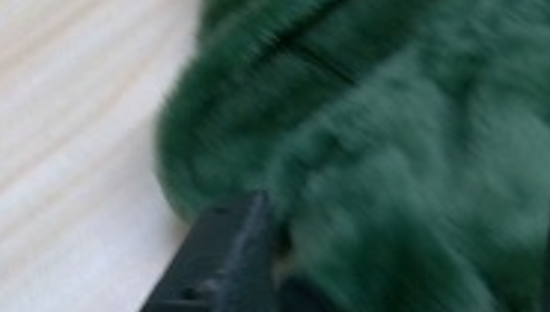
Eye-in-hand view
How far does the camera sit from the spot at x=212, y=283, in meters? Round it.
0.08 meters.
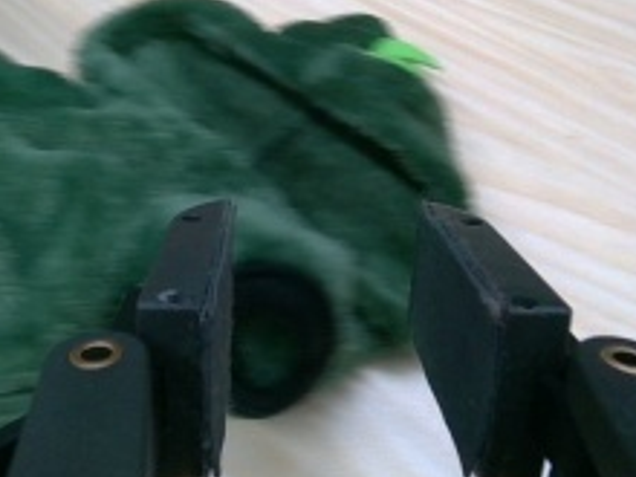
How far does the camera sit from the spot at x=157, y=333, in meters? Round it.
0.07 meters.
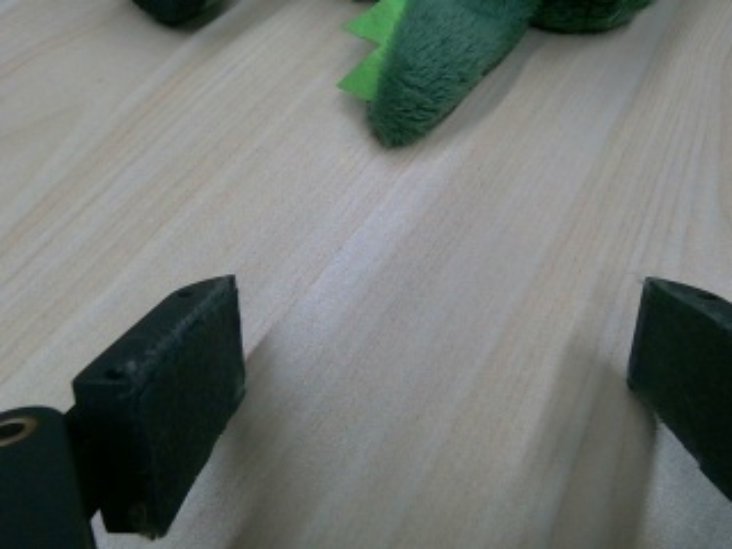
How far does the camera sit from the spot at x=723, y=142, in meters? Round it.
0.13 meters.
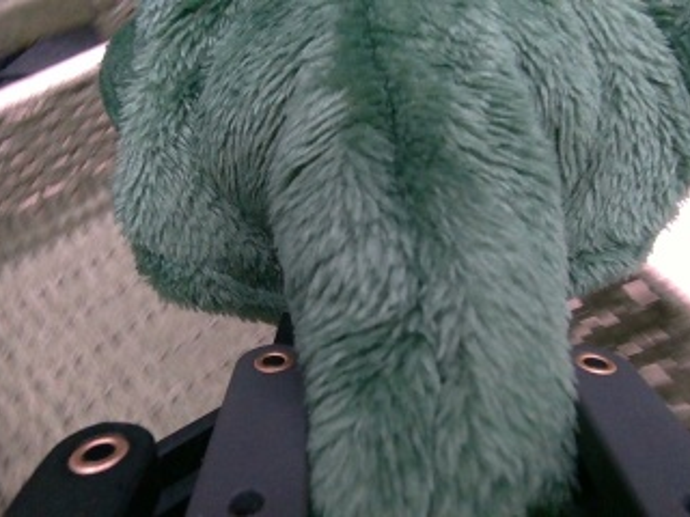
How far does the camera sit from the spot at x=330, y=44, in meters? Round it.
0.07 meters.
